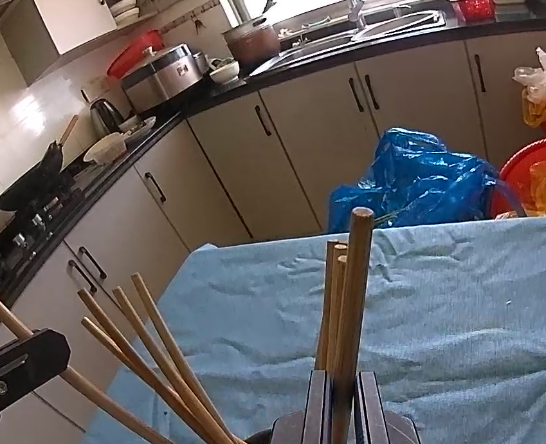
[request] What depth does the camera see point (146, 134) at? Use a full sentence.
[reply] The distance between the lens and point (146, 134) is 1.44 meters.
[request] Is the distance from the camera to point (385, 190) smaller than the distance from the camera to point (405, 96)? True or false?
[reply] True.
[request] Could you tell me how far apart point (385, 190) and point (303, 166) really are? Use a full sentence.
[reply] Point (303, 166) lies at a distance from point (385, 190) of about 0.77 meters.
[request] the depth at point (303, 166)? Use a full sentence.
[reply] Seen from the camera, point (303, 166) lies at a depth of 1.55 meters.
[request] Is point (388, 378) nearer to the point the photo was taken from than point (314, 199)? True or false?
[reply] True.
[request] Range to point (69, 94)? Use a full sentence.
[reply] The depth of point (69, 94) is 1.67 meters.
